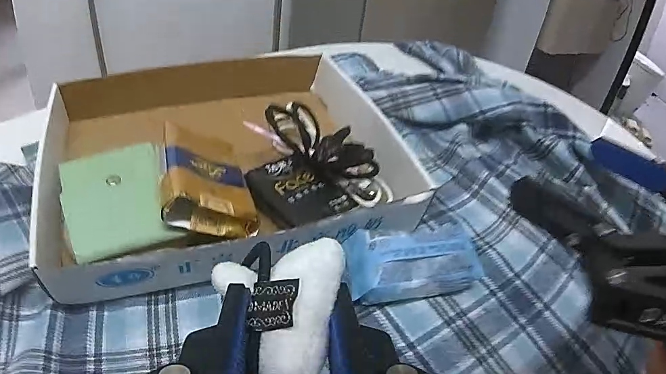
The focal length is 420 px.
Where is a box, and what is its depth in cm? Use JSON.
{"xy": [210, 99], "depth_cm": 35.8}
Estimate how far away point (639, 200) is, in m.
0.290
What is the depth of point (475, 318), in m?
0.230
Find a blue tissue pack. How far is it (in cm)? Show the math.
Location: (416, 264)
Opposite edges: (409, 232), (416, 298)
Size in pixels = sqrt((416 - 409)**2 + (298 - 232)**2) = 66 px
Physical size ~ 3.9 cm
Distance = focal length * physical size / size in pixels = 420 * 3.9 / 66 = 24.8 cm
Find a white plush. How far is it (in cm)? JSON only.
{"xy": [292, 356], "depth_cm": 9.6}
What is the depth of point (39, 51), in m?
1.125
